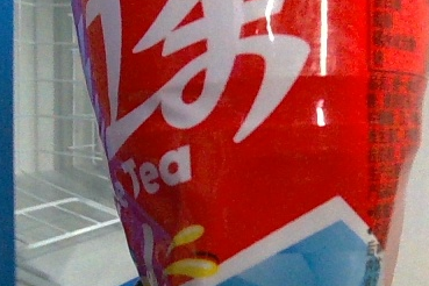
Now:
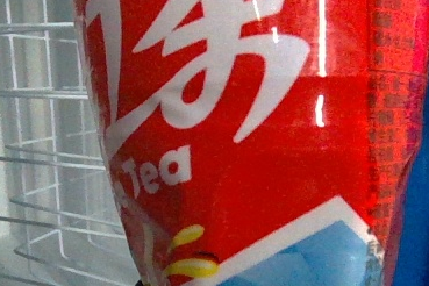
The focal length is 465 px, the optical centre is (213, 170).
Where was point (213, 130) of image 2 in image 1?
moved
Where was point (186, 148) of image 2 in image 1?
moved
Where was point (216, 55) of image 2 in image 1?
moved
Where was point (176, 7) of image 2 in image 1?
moved
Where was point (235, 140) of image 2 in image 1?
moved
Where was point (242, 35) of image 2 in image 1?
moved
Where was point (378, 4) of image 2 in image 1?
moved
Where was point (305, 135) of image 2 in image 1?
moved
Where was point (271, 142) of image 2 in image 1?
moved
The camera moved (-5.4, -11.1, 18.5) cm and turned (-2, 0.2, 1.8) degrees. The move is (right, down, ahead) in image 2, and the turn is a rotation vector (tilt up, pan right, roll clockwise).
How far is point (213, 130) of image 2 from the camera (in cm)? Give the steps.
Match in image 1: it moved, so can't triangulate
Depth by eye ≈ 6.3 cm
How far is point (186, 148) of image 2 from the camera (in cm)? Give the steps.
Match in image 1: it moved, so can't triangulate
Depth by eye ≈ 6.4 cm
